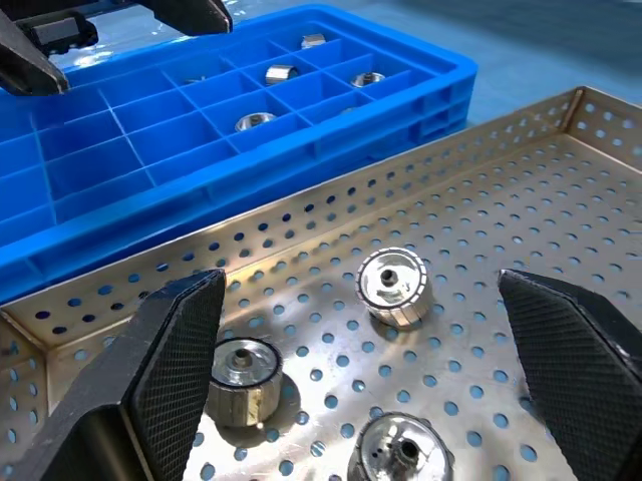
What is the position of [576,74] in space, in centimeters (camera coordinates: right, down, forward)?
(26.1, -16.6, 39.0)

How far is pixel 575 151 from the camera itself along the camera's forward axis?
301 mm

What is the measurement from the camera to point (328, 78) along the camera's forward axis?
335 mm

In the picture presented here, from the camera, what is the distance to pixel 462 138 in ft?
0.875

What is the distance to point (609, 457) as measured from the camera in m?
0.063

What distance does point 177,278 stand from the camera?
8.42 inches

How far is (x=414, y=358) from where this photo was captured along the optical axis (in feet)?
0.640

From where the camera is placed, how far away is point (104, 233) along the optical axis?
7.70 inches

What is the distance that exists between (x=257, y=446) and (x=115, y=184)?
7.04 inches

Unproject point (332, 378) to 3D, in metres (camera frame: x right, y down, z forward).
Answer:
(0.008, 0.066, 0.189)

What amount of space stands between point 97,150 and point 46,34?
11.8 centimetres

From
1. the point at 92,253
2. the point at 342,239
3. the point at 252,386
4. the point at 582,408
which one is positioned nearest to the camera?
the point at 582,408

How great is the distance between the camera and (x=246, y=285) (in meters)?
0.227

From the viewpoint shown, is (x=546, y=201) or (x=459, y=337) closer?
(x=459, y=337)

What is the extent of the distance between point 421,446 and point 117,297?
0.160m

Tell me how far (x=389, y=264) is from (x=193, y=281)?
13.0cm

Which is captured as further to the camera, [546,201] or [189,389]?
[546,201]

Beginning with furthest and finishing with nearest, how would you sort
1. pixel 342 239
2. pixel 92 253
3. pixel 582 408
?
pixel 342 239 > pixel 92 253 > pixel 582 408

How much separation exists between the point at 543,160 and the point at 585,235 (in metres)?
0.079

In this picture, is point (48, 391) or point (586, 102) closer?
point (48, 391)

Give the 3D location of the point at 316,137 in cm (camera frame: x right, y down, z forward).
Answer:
(0.1, -6.1, 23.3)

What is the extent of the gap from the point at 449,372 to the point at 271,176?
0.466 feet

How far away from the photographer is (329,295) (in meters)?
0.223
